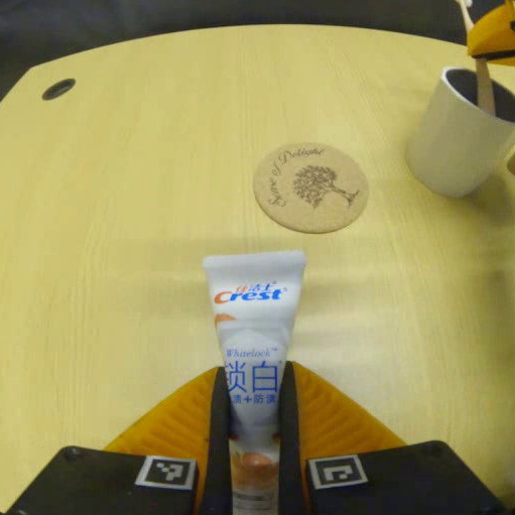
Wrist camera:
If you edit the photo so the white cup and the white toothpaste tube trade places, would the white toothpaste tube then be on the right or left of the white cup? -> Right
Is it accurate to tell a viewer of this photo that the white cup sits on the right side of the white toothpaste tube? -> Yes
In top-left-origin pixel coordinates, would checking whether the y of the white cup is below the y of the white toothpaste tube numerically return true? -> Yes
